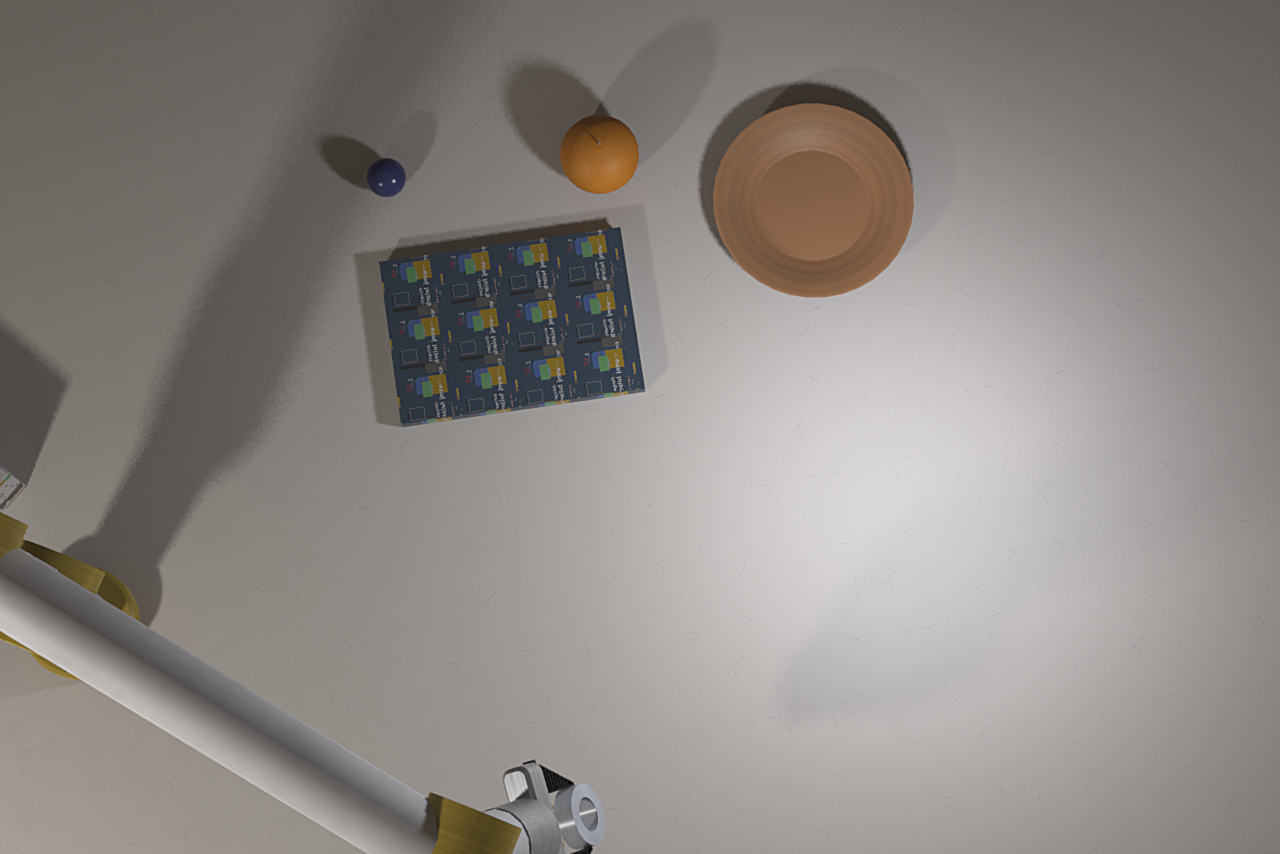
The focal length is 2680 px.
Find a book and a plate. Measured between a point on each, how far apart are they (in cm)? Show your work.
Book: pixel (511, 327), depth ~ 266.9 cm
Plate: pixel (813, 200), depth ~ 270.8 cm
Offset across the image ~ 33.0 cm
Depth offset = 270.8 - 266.9 = 3.9 cm
Straight-line distance = sqrt(offset across the image**2 + depth offset**2) = sqrt(33.0**2 + 3.9**2) = 33.2 cm
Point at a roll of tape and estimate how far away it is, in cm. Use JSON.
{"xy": [580, 816], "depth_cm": 246.7}
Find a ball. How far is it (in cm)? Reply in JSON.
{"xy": [386, 177], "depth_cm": 267.5}
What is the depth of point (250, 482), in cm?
265.8
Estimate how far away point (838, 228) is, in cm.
270.2
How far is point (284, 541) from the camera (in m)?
2.648
